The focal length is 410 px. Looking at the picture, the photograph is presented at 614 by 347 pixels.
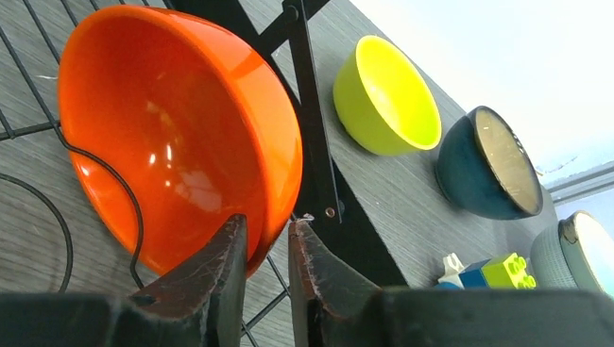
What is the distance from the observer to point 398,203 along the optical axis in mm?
383

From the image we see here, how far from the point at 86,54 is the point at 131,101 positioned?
30 millimetres

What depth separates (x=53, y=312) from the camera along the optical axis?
1.24 inches

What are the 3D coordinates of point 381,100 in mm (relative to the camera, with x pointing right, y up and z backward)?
(72, 71, -407)

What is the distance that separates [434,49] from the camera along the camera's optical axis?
0.561m

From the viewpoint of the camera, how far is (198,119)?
183 mm

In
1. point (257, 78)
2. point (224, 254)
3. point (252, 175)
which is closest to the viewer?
point (224, 254)

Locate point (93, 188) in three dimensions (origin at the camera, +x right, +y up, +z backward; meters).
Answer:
(-0.097, -0.007, -0.179)

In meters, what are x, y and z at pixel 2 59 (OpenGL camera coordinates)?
(-0.151, 0.057, -0.190)

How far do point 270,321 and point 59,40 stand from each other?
0.199m

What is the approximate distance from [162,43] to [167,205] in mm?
75

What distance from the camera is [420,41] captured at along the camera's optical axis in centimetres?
55.5

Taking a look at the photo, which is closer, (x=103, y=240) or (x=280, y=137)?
(x=280, y=137)

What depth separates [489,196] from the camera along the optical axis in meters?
0.401

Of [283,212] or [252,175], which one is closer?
[283,212]

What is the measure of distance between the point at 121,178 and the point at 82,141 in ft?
0.076

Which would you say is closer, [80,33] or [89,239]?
[80,33]

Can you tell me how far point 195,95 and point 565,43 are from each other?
531 mm

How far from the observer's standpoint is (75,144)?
0.565ft

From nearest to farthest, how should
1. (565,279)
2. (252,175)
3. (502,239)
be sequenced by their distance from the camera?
1. (252,175)
2. (565,279)
3. (502,239)

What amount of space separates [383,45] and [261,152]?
0.292 meters

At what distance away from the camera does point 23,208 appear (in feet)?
0.560

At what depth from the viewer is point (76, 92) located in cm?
16.3
